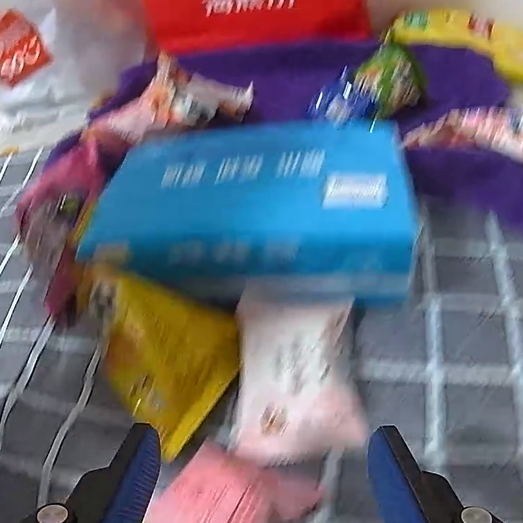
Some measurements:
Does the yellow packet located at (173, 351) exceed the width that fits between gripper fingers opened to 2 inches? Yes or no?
yes
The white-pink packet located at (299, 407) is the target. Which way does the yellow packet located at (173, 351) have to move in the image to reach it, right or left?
right
